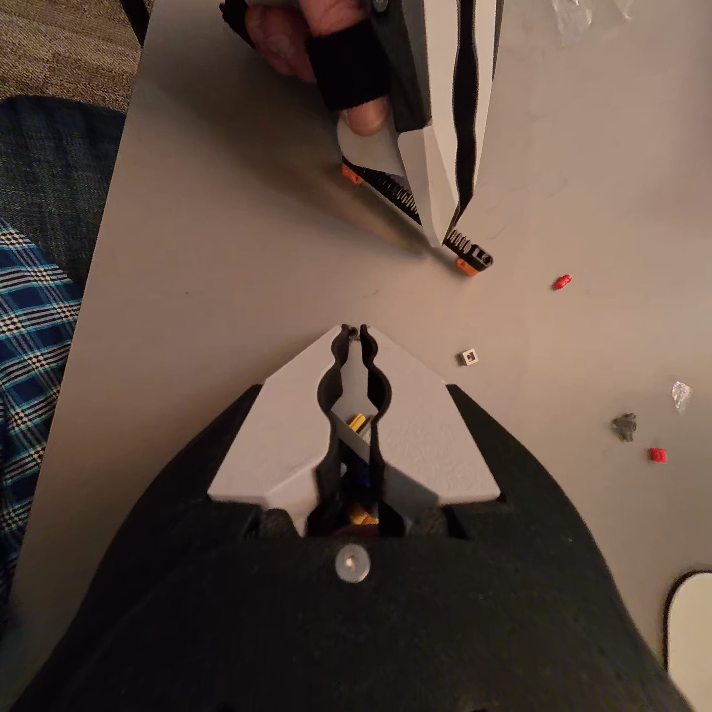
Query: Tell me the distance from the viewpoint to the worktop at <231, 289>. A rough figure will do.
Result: 16 centimeters
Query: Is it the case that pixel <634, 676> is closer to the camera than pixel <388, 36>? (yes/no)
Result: Yes
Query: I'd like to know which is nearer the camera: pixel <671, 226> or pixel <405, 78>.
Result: Pixel <405, 78>
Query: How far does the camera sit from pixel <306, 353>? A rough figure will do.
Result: 11 centimeters
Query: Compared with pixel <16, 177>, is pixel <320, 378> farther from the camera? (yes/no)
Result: No
